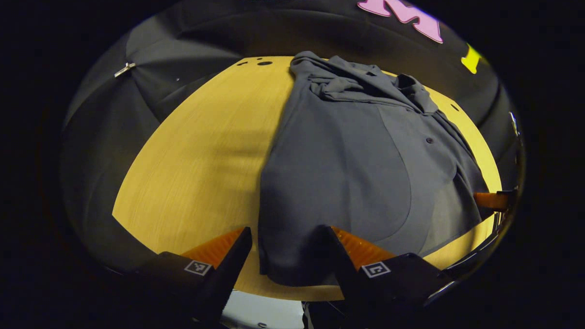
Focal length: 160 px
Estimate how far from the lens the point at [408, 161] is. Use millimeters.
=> Approx. 177 millimeters.
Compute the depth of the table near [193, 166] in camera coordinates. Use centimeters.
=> Approx. 17.9 centimeters.
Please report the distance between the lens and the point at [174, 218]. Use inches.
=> Approx. 5.3 inches.
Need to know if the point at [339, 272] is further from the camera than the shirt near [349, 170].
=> No.
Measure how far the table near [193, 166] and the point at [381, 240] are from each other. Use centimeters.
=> Approx. 24.5 centimeters.
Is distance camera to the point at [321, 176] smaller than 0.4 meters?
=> Yes.
